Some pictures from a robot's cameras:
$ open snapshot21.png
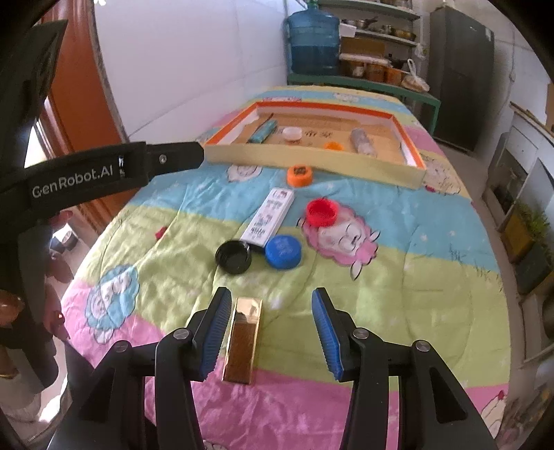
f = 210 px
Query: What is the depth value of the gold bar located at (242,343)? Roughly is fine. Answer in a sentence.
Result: It's about 123 mm away.
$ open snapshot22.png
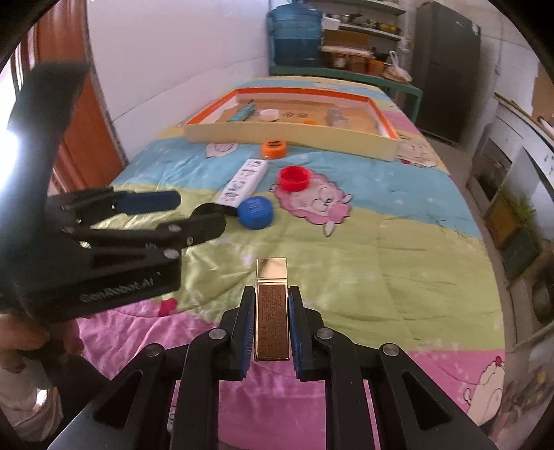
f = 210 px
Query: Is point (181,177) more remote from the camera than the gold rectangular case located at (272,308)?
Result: Yes
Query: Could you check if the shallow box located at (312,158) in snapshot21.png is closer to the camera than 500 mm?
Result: Yes
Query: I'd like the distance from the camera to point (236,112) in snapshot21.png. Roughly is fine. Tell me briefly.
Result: Maybe 469 mm.
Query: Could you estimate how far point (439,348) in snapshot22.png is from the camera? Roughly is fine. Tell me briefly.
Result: About 103 mm from the camera.
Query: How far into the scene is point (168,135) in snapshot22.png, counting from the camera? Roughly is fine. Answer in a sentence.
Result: It's 325 mm away.
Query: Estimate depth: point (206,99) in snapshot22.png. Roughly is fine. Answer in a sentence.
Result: It's 452 mm away.
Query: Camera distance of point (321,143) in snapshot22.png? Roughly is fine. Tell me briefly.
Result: Roughly 249 mm from the viewpoint.
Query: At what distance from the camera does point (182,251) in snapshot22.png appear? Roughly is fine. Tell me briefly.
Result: Looks like 167 mm.
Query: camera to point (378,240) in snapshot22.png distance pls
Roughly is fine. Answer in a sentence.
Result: That's 164 mm.
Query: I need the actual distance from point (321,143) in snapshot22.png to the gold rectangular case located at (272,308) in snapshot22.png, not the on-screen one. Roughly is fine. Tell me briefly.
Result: Approximately 220 mm.
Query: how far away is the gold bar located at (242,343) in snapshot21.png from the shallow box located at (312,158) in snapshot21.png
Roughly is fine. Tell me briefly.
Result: Around 214 mm, point to point.
